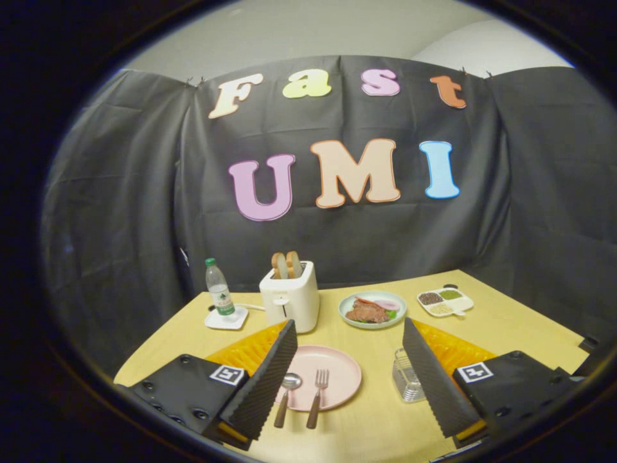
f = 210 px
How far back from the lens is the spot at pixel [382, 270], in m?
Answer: 0.836
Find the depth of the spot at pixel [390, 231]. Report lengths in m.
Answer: 0.812
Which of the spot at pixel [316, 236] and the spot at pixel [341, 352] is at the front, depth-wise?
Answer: spot at pixel [341, 352]
